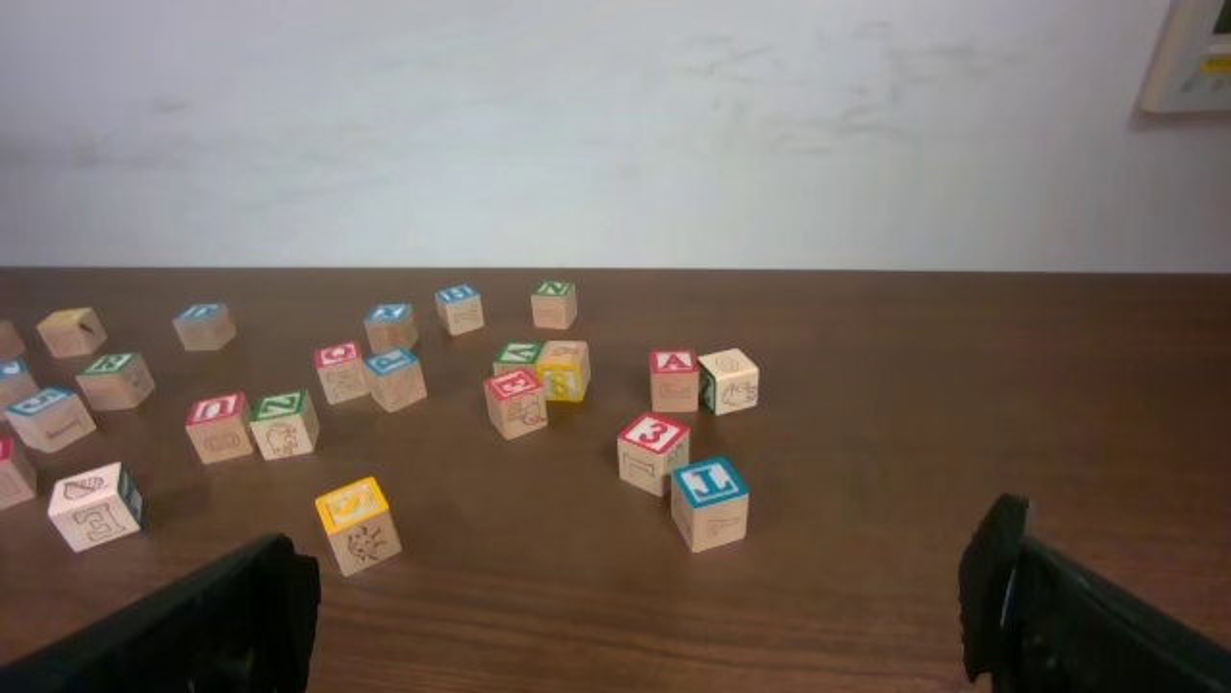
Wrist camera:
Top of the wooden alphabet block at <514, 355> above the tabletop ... 3.1 centimeters
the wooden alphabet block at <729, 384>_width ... 3.7 centimeters
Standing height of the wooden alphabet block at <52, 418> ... 3.0 centimeters
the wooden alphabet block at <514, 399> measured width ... 3.5 centimeters
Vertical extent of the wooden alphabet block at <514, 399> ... 3.2 centimeters
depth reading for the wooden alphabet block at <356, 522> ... 30.4 centimeters
